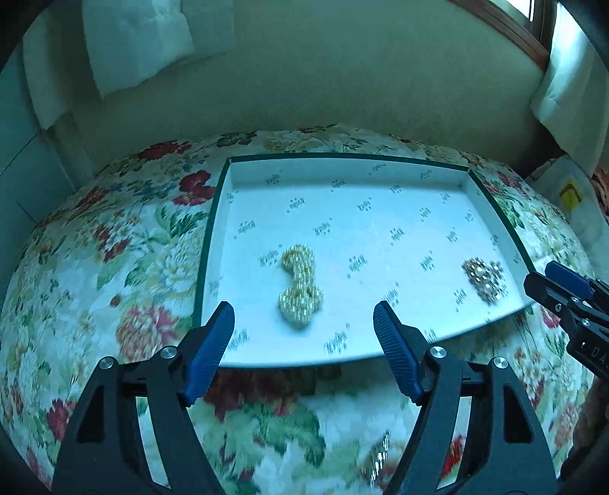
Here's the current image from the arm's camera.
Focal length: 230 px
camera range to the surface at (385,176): 0.273 m
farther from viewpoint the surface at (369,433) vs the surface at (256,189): the surface at (256,189)
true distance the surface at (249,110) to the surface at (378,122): 0.279 m
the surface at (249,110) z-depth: 0.404 m
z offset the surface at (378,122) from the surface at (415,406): 0.322 m
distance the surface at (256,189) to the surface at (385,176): 0.158 m
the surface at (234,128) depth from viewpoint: 0.428 m
